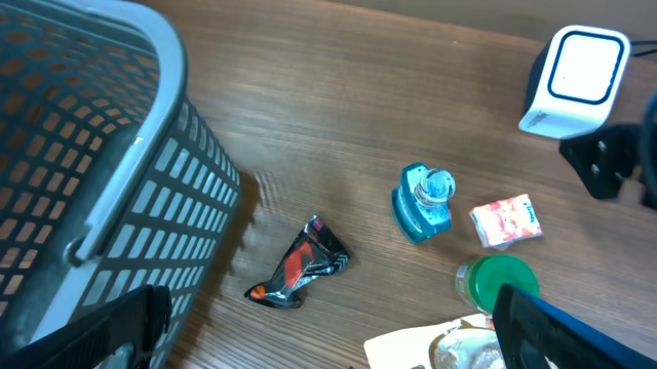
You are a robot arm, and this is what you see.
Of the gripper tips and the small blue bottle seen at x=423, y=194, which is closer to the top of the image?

The small blue bottle seen at x=423, y=194

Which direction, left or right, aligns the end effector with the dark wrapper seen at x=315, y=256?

Left

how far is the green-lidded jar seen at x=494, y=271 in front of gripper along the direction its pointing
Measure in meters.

0.209 meters

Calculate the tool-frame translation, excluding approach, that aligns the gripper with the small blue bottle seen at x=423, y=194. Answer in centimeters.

8.5 centimeters right, 6.6 centimeters down

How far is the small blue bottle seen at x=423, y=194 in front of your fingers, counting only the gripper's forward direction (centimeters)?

19.3 centimeters

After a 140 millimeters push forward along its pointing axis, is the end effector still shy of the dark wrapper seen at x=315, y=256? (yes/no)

Yes

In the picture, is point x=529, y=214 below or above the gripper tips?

Above

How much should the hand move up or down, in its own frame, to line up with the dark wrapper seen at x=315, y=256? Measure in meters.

0.208 meters down

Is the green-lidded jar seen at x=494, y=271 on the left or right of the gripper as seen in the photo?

Right

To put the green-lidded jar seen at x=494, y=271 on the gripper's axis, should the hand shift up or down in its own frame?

Down

